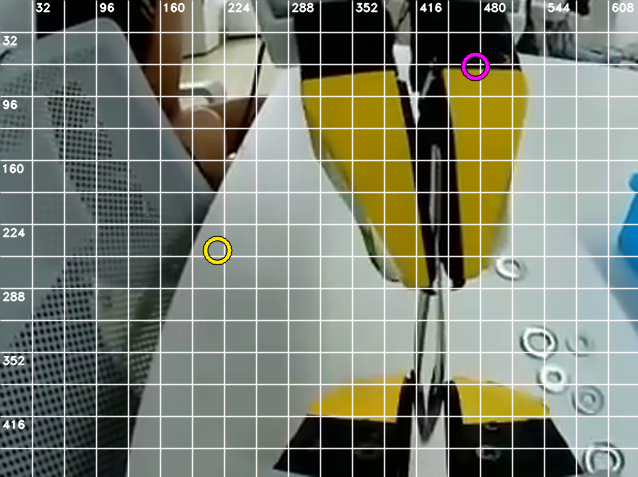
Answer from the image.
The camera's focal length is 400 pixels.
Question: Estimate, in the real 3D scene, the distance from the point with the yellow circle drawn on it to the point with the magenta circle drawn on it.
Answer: about 201 millimetres

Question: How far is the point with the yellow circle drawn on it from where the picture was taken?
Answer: about 246 millimetres

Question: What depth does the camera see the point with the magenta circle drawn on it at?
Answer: about 78 millimetres

